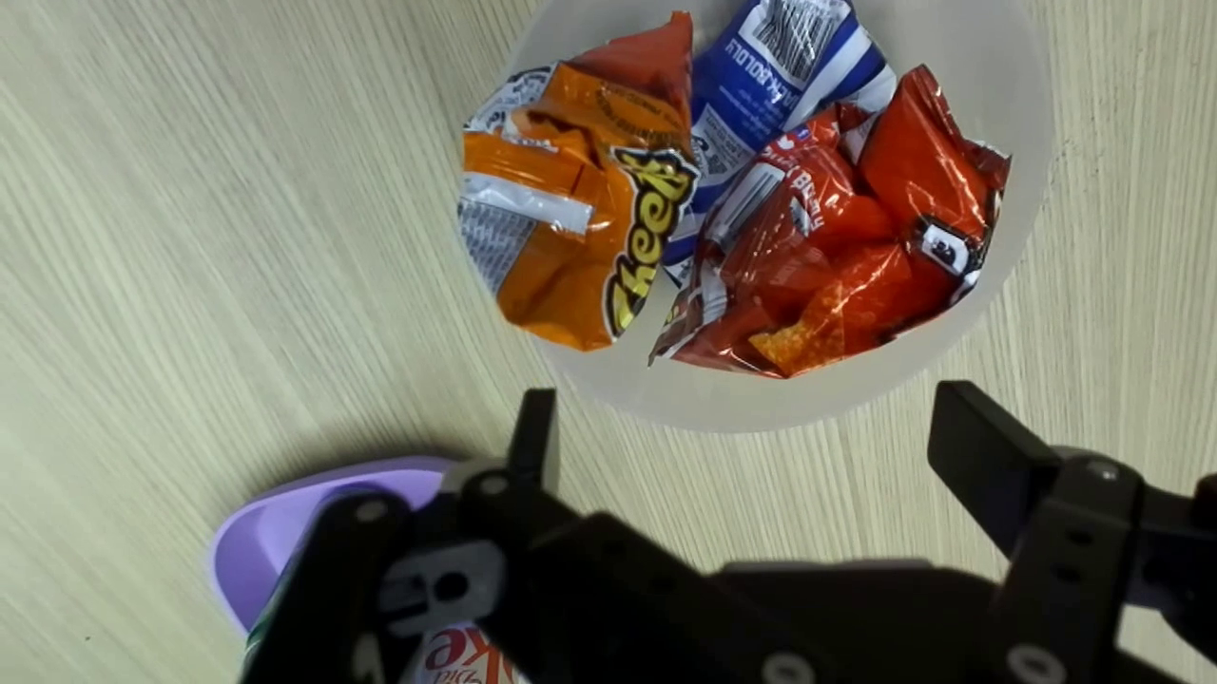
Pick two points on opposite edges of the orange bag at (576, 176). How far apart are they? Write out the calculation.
Actual span ≈ 8.3 cm
Edges: (572, 59), (584, 350)
Span in pixels = √((584 − 572)² + (350 − 59)²) = 291 px
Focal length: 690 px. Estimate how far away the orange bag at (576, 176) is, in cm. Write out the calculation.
Depth = focal length × actual span ÷ span in pixels = 690 × 8.3 ÷ 291 = 19.7 cm
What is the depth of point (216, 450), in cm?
38.9
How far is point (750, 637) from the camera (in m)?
0.072
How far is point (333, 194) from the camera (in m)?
0.326
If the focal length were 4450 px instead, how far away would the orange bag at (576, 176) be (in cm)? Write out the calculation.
Depth = focal length × actual span ÷ span in pixels = 4450 × 8.3 ÷ 291 = 126.9 cm
